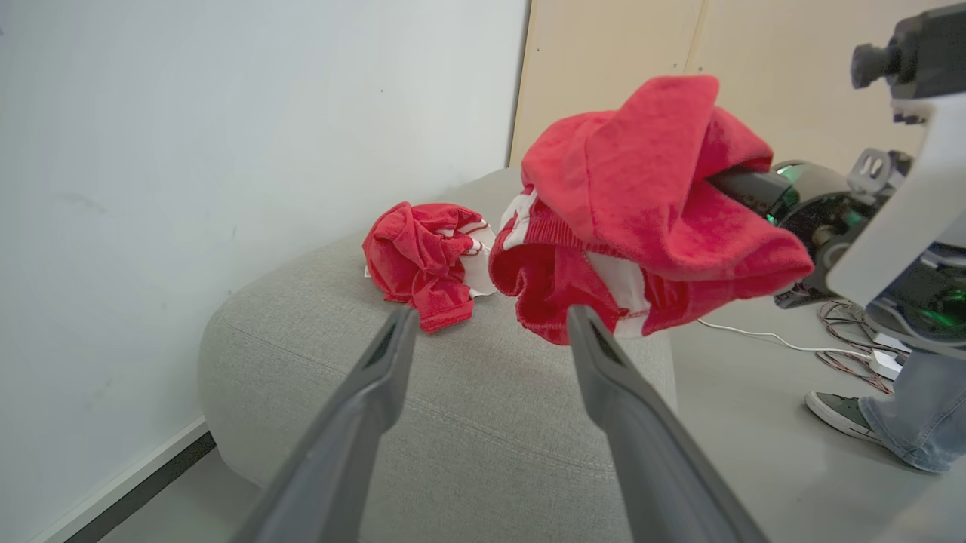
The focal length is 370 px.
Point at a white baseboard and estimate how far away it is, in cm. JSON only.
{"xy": [139, 472], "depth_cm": 49.1}
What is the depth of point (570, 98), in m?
1.269
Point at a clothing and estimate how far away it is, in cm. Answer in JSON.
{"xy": [427, 243], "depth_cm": 36.5}
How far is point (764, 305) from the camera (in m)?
1.290
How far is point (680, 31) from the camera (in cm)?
108.8
